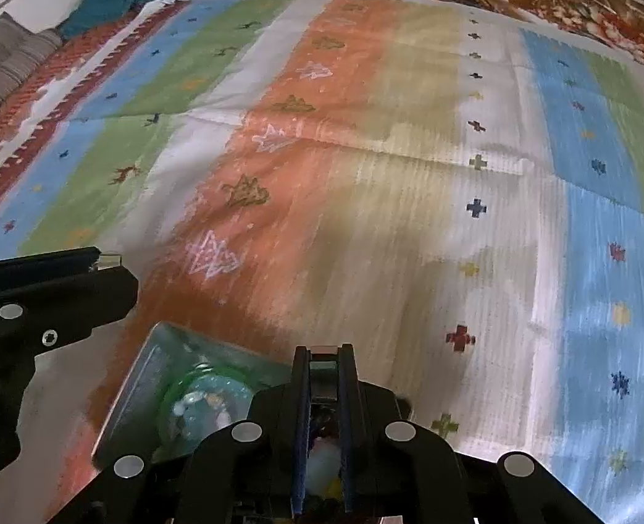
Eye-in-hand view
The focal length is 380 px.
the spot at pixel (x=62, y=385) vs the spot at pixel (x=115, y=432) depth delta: 6.1cm
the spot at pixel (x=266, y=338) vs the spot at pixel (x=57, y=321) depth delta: 16.4cm
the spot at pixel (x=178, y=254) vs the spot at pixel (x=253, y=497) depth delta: 21.0cm
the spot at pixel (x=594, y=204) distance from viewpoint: 27.5cm
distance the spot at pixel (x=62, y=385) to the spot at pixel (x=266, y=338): 15.9cm
